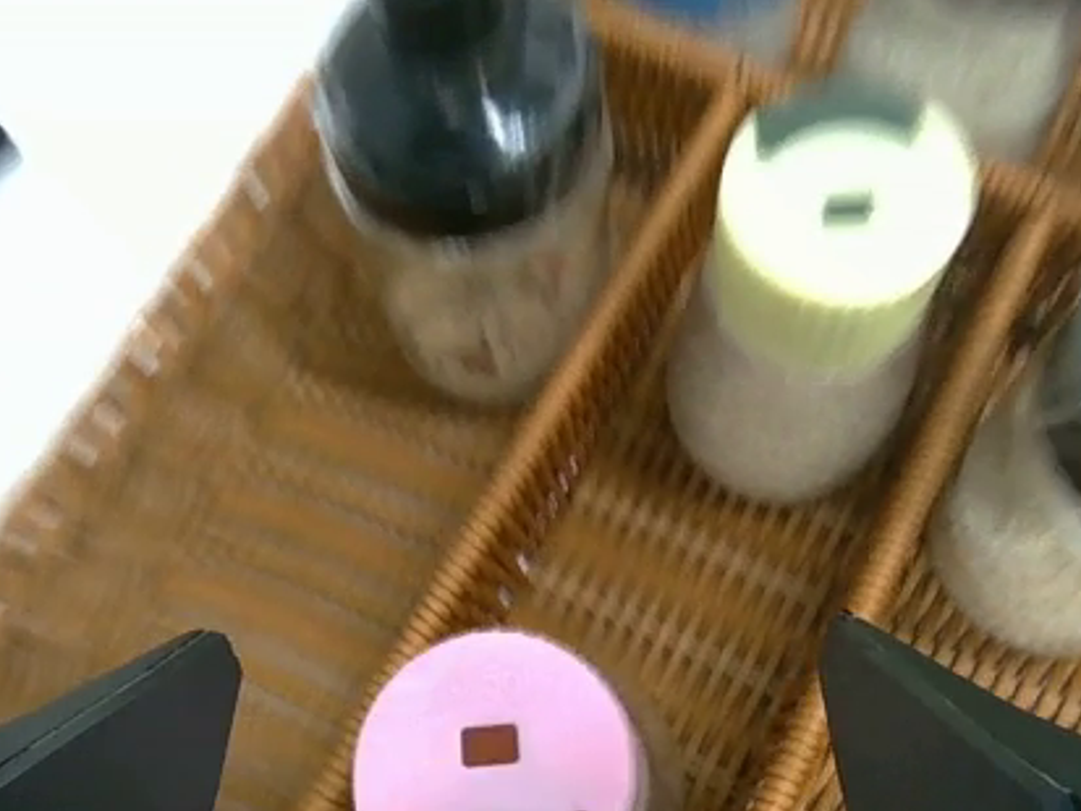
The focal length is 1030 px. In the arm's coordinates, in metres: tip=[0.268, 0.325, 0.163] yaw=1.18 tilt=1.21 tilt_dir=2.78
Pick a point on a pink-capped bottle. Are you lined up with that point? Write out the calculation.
Pink-capped bottle: at (516, 796)
Going straight down, the gripper lands at: (540, 675)
Error right in the picture: about -0.004 m
Error up in the picture: about -0.019 m
Picture right, in the arm's axes = (cos(yaw), sin(yaw)) = (cos(1.18), sin(1.18)) = (0.381, 0.925)
Picture up, in the arm's axes = (-sin(yaw), cos(yaw)) = (-0.925, 0.381)
Move = error right * picture right + error up * picture up = -0.004 * (0.381, 0.925) + (-0.019) * (-0.925, 0.381) = (0.016, -0.011) m
Target = tip + move = (0.268, 0.325) + (0.016, -0.011) = (0.284, 0.314) m
Length of the move = sqrt(0.016^2 + (-0.011)^2) = 0.019 m
Lined up (within 0.02 m)? 0.019 < 0.02, so yes
